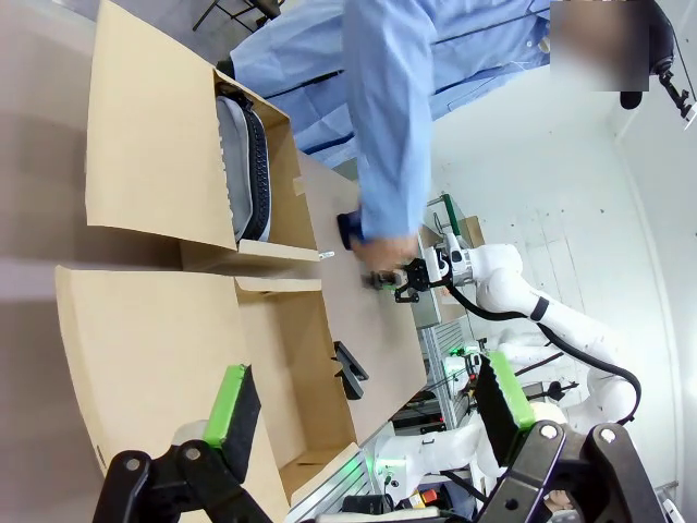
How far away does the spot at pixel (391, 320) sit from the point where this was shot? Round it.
1.02 metres
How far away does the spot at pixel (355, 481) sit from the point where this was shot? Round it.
0.89 metres
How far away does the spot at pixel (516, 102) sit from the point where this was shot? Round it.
2.85 metres
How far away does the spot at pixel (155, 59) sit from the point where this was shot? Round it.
0.31 metres
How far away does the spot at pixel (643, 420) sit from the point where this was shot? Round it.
2.48 metres
